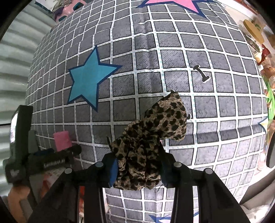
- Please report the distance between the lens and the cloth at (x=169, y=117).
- 9.8 cm
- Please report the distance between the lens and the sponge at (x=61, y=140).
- 16.9 cm
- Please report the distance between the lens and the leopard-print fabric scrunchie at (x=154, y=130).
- 10.1 cm
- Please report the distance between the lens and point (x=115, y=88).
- 16.1 cm
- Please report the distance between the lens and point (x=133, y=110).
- 15.5 cm
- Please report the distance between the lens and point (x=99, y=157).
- 17.0 cm
